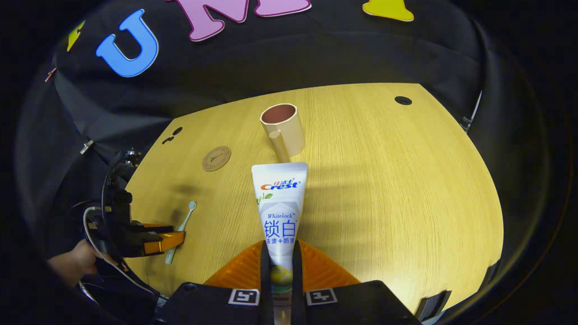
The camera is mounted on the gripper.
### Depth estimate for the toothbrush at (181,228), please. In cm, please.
31.1 cm.

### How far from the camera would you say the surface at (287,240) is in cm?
12.3 cm.

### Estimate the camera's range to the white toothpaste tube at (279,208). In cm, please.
13.5 cm.

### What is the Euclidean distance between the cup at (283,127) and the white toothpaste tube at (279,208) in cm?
23.5 cm.

